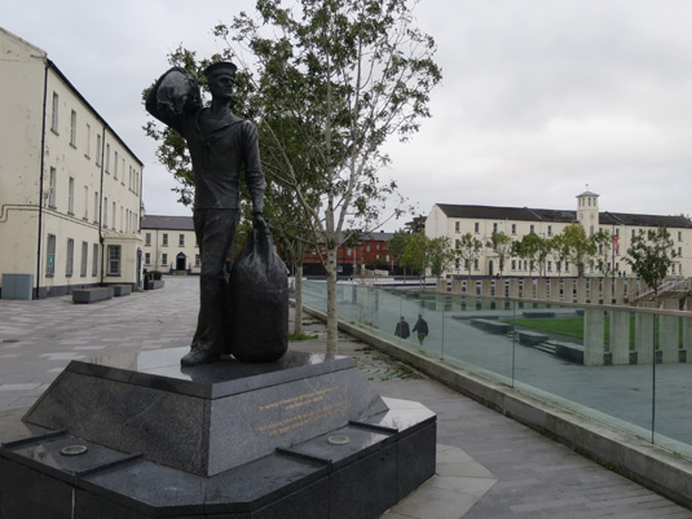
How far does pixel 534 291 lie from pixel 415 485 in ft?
122

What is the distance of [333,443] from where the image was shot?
12.9 ft

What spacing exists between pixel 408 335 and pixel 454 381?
3211mm

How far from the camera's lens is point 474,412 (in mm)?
6941

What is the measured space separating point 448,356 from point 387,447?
227 inches

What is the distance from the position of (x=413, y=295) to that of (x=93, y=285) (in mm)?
28293

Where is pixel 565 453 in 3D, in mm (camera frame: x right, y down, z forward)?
(2275, 2007, 5267)

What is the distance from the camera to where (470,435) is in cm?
592

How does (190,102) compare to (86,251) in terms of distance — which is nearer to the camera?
(190,102)

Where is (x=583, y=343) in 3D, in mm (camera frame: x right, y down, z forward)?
(2901, 1024, 6196)

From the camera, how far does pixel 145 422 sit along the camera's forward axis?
12.3ft

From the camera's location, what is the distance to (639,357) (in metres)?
5.13

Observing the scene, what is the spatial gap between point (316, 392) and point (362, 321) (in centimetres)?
1131

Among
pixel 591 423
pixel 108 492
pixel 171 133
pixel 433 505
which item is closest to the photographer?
pixel 108 492

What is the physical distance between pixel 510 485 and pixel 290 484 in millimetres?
2276

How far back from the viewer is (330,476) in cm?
346

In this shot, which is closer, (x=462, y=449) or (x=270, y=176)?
(x=462, y=449)

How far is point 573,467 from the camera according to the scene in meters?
4.87

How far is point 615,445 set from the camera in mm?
4839

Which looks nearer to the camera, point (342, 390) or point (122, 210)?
point (342, 390)

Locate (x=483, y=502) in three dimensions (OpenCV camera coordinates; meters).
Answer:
(1.10, 1.95, 4.11)

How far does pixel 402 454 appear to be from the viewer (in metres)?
4.24

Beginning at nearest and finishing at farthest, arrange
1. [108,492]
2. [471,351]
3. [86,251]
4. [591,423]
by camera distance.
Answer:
[108,492] < [591,423] < [471,351] < [86,251]
